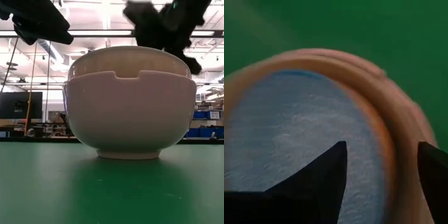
Is the camera more than 3 cm away from pixel (324, 206)?
Answer:
Yes.
What's the depth of pixel (444, 211) in this frame in cm?
Answer:
7.0 cm.
Can you estimate how far pixel (444, 211) is from pixel (338, 150) in cm?
Answer:
4.7 cm.
Give the depth of pixel (338, 150) relative to the camera. Give it in cm.
Answer:
8.9 cm.
What is the depth value of pixel (234, 55) in cm?
Answer:
31.1 cm.
How far into the scene is pixel (224, 69), counting from the camera in cm?
Answer:
31.6 cm.
Looking at this photo, what's the depth of pixel (227, 16) in cm?
Answer:
32.9 cm.
What's the depth to pixel (227, 27) in cm?
Answer:
32.5 cm.
